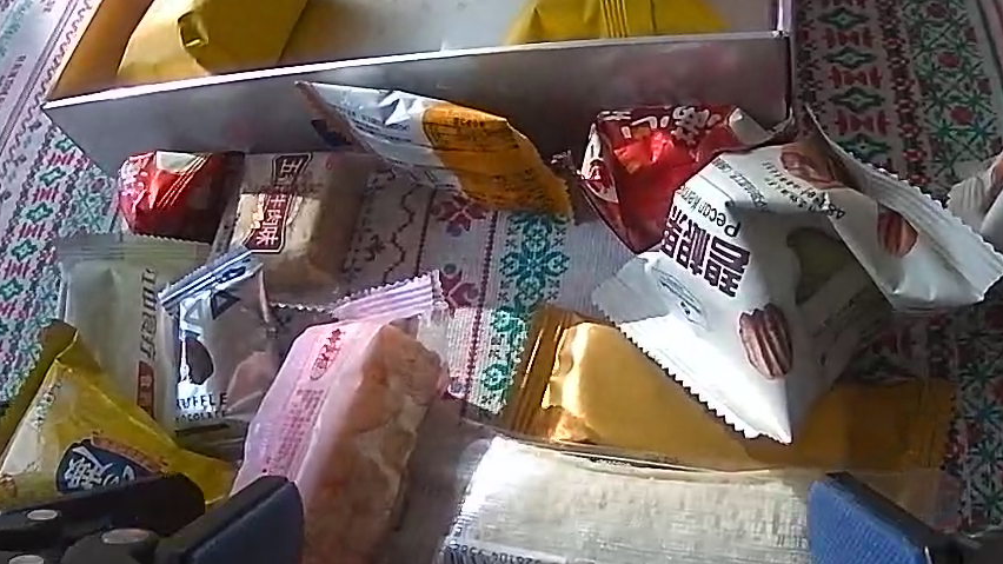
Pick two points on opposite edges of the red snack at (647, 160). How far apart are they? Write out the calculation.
Physical size ≈ 3.7 cm
Edge pixels: (597, 210), (703, 106)
Size in the image = √((703 - 597)² + (210 - 106)²) = 148 px
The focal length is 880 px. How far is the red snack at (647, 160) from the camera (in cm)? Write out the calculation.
Distance = focal length · physical size / size in the image = 880 · 3.7 / 148 = 22.0 cm
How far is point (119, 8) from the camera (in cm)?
29.6
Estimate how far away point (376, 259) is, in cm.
24.8
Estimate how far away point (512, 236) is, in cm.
24.1
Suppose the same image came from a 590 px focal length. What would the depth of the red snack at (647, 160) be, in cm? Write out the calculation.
Distance = focal length · physical size / size in the image = 590 · 3.7 / 148 = 14.8 cm
